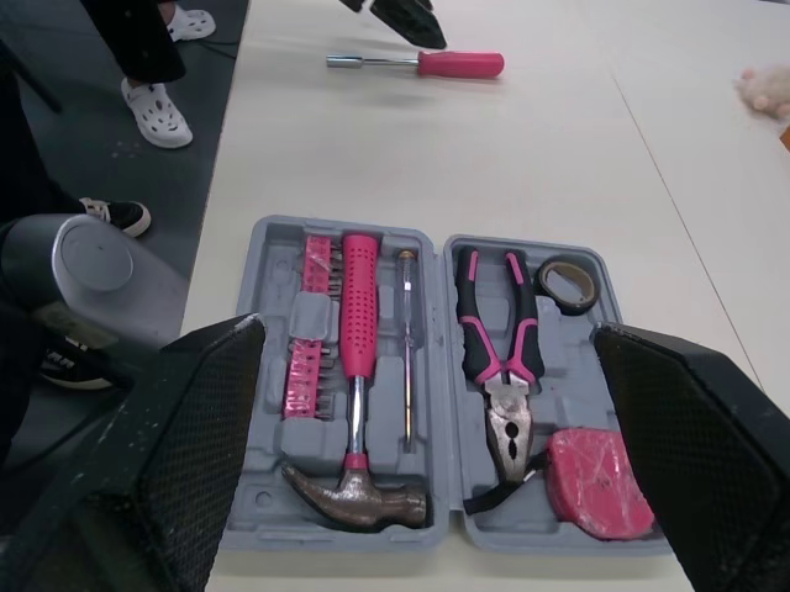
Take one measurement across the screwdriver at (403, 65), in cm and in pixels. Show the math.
Actual size ≈ 17.2 cm
Edges: (327, 65), (504, 65)
Size in pixels = 504 - 327 = 177 px
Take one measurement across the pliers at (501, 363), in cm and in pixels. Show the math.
Actual size ≈ 4.8 cm
Edges: (463, 367), (542, 360)
Size in pixels = √((542 - 463)² + (367 - 360)²) = 79 px
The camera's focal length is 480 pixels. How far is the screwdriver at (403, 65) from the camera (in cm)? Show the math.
Depth = focal length × actual size / size in pixels = 480 × 17.2 / 177 = 46.6 cm
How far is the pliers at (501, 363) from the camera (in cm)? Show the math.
Depth = focal length × actual size / size in pixels = 480 × 4.8 / 79 = 29.2 cm
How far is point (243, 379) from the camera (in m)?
0.090
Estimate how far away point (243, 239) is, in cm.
33.8
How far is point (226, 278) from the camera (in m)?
0.318
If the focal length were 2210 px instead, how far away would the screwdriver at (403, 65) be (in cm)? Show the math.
Depth = focal length × actual size / size in pixels = 2210 × 17.2 / 177 = 214.8 cm
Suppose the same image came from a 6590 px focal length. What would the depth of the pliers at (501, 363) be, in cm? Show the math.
Depth = focal length × actual size / size in pixels = 6590 × 4.8 / 79 = 400.4 cm
